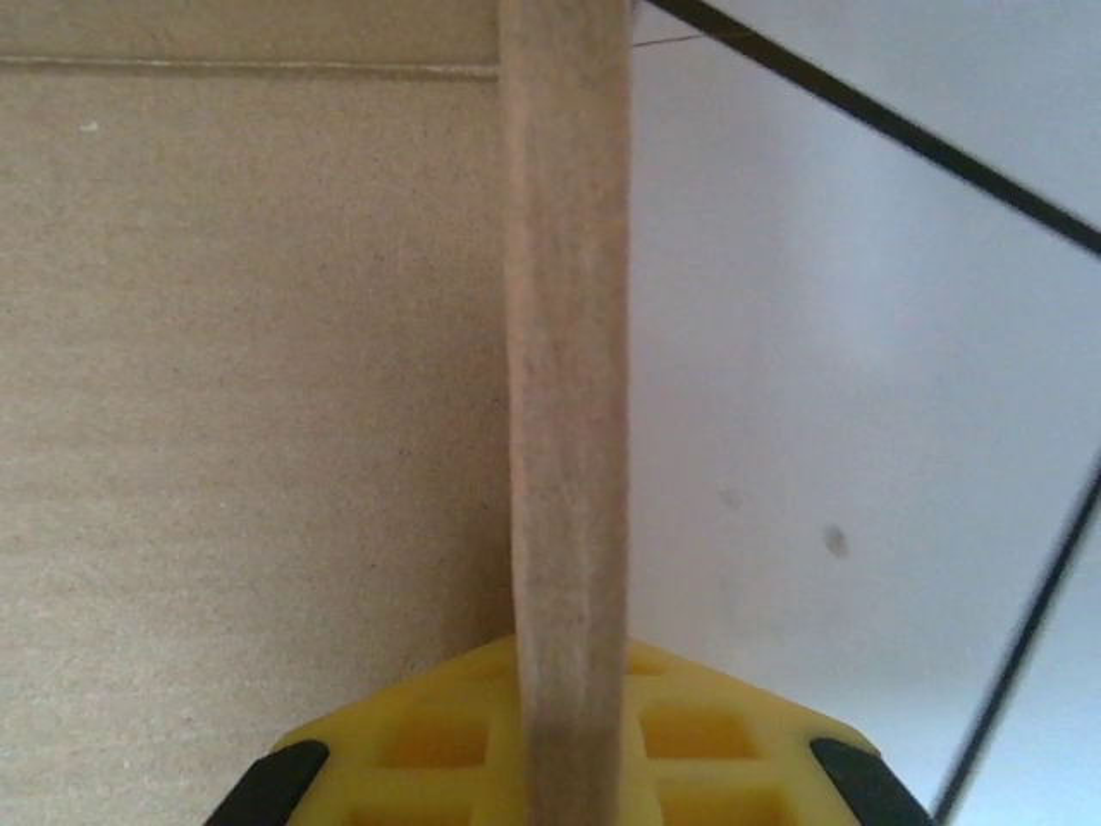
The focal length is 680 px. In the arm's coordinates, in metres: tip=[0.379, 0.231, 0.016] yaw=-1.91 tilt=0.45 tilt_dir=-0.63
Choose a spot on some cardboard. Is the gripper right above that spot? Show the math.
Cardboard: pixel (253, 434)
Going straight down, the gripper lands at: (560, 658)
Error right in the picture ≈ -0.039 m
Error up in the picture ≈ 0.034 m
Picture right, in the arm's axes = (cos(yaw), sin(yaw)) = (cos(-1.91), sin(-1.91)) = (-0.333, -0.943)
Picture up, in the arm's axes = (-sin(yaw), cos(yaw)) = (0.943, -0.333)
Move = error right · picture right + error up · picture up = -0.039 · (-0.333, -0.943) + 0.034 · (0.943, -0.333) = (0.045, 0.025) m
Target = tip + move = (0.379, 0.231) + (0.045, 0.025) = (0.424, 0.256) m
Length of the move = √(0.045² + 0.025²) = 0.051 m
Lined up (within 0.02 m)? 0.051 ≥ 0.02, so no
